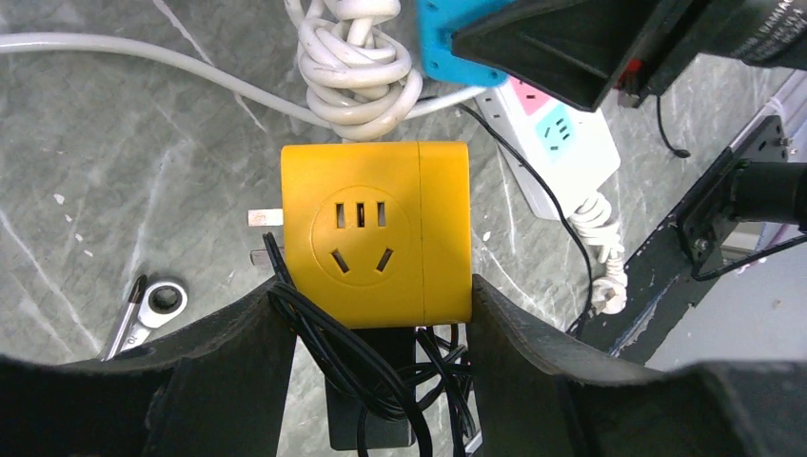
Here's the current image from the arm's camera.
Drag the white power strip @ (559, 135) horizontally toward the nearest side edge of the frame. Which of its sides is at the front, right or left? Format: JSON
=> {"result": "right"}
If I tell a helper to swap the yellow cube socket with the white power strip, in which direction would they carry the yellow cube socket across the image, right or left? Format: JSON
=> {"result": "right"}
